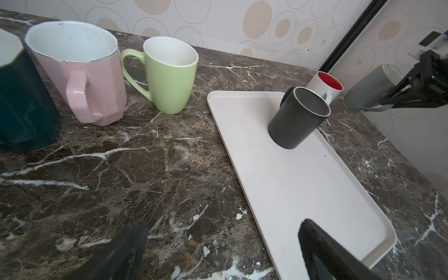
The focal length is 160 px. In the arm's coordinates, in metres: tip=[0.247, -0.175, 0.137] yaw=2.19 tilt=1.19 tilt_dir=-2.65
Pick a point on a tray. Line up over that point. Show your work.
Tray: at (297, 184)
Going straight down, the gripper lands at: (188, 257)
Offset right in the picture ≈ 0.192 m
Offset up in the picture ≈ 0.110 m
Picture right, in the arm's axes = (cos(yaw), sin(yaw)) = (cos(2.19), sin(2.19)) = (-0.580, 0.814)
Picture up, in the arm's axes = (-sin(yaw), cos(yaw)) = (-0.814, -0.580)
Move = offset right × picture right + offset up × picture up = 0.192 × (-0.580, 0.814) + 0.110 × (-0.814, -0.580) = (-0.201, 0.092) m
Goal = tip + move = (0.247, -0.175) + (-0.201, 0.092) = (0.046, -0.083) m
Distance to move = √((-0.201)² + 0.092²) = 0.221 m
Lined up before the move (within 0.02 m)? 0.221 ≥ 0.02, so no
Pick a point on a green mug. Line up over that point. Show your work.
Green mug: at (168, 57)
Going straight down, the gripper lands at: (188, 257)
Offset right in the picture ≈ -0.082 m
Offset up in the picture ≈ 0.272 m
Picture right, in the arm's axes = (cos(yaw), sin(yaw)) = (cos(2.19), sin(2.19)) = (-0.580, 0.814)
Picture up, in the arm's axes = (-sin(yaw), cos(yaw)) = (-0.814, -0.580)
Move = offset right × picture right + offset up × picture up = -0.082 × (-0.580, 0.814) + 0.272 × (-0.814, -0.580) = (-0.174, -0.225) m
Goal = tip + move = (0.247, -0.175) + (-0.174, -0.225) = (0.073, -0.400) m
Distance to move = √((-0.174)² + (-0.225)²) = 0.284 m
Lined up before the move (within 0.02 m)? 0.284 ≥ 0.02, so no
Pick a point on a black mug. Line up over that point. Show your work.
Black mug: at (304, 111)
Going straight down, the gripper lands at: (188, 257)
Offset right in the picture ≈ 0.164 m
Offset up in the picture ≈ 0.192 m
Picture right, in the arm's axes = (cos(yaw), sin(yaw)) = (cos(2.19), sin(2.19)) = (-0.580, 0.814)
Picture up, in the arm's axes = (-sin(yaw), cos(yaw)) = (-0.814, -0.580)
Move = offset right × picture right + offset up × picture up = 0.164 × (-0.580, 0.814) + 0.192 × (-0.814, -0.580) = (-0.251, 0.022) m
Goal = tip + move = (0.247, -0.175) + (-0.251, 0.022) = (-0.004, -0.153) m
Distance to move = √((-0.251)² + 0.022²) = 0.252 m
Lined up before the move (within 0.02 m)? 0.252 ≥ 0.02, so no
